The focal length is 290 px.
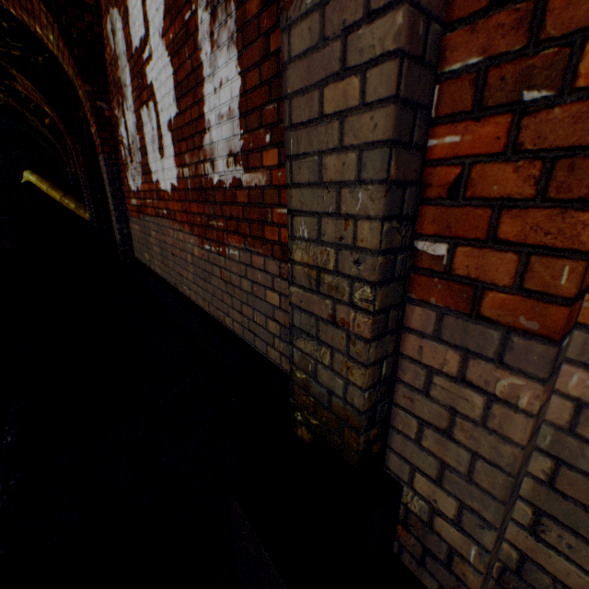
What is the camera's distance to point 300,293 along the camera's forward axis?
116 cm

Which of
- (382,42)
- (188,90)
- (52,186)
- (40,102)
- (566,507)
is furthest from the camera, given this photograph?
(52,186)

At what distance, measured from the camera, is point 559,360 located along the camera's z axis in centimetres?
69

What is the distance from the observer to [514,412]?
0.71 meters

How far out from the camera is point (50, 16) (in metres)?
3.46

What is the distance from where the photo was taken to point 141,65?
281 cm

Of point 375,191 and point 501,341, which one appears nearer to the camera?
point 501,341

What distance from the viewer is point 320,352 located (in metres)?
1.13

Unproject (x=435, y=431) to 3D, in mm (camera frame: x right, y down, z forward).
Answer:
(427, 413, 890)

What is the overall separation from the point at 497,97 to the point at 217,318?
2207 millimetres

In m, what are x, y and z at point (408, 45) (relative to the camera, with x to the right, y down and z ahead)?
(0.26, -0.57, 0.68)

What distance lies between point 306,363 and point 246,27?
1.61 m

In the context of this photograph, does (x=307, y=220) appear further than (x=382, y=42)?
Yes

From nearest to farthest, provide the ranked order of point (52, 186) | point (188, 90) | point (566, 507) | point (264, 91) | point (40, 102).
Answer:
point (566, 507), point (264, 91), point (188, 90), point (40, 102), point (52, 186)

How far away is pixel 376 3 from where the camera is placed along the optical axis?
2.24 ft

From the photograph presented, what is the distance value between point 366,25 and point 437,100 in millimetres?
251

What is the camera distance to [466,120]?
67 centimetres

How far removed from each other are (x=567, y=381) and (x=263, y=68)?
5.40 ft

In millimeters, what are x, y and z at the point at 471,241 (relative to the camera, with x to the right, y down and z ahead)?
(429, -128, 713)

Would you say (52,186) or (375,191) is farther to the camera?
(52,186)

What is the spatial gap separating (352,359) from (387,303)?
0.23m

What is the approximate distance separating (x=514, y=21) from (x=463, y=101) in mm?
142

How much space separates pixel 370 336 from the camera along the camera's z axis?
0.91 metres
